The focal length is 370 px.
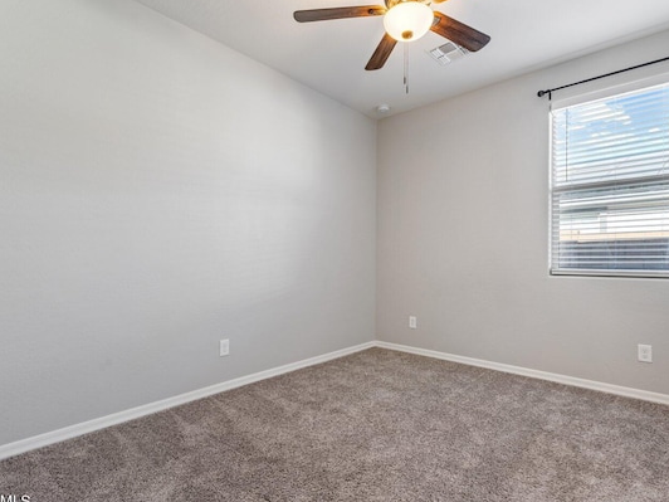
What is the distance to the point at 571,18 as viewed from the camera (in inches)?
95.9

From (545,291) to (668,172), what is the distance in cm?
116

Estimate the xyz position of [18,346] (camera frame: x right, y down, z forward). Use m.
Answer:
(-1.63, 0.49, 1.95)

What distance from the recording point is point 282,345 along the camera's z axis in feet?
10.7

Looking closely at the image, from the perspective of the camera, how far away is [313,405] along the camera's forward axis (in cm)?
252

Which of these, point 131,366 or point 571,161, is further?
point 571,161

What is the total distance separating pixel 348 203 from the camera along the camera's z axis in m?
3.94

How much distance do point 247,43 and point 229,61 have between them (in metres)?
0.19

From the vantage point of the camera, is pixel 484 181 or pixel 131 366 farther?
pixel 484 181

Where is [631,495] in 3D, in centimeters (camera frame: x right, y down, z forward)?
(127, 104, 155)

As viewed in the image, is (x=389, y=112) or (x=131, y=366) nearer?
(x=131, y=366)

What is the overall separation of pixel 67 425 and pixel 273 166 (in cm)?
226

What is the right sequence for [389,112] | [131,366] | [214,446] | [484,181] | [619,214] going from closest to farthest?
[214,446] < [131,366] < [619,214] < [484,181] < [389,112]

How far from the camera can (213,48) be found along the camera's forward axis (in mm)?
2790

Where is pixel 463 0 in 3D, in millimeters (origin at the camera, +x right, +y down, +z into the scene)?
(784, -1517, 2277)

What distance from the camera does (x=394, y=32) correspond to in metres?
1.82

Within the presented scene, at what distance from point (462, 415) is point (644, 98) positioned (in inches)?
102

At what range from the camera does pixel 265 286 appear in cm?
312

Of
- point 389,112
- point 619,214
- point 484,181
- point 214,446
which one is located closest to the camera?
point 214,446

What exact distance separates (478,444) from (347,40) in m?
2.76

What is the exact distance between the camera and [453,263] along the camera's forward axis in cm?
362

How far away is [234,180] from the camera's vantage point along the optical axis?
9.58 feet

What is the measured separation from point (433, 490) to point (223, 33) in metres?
3.08
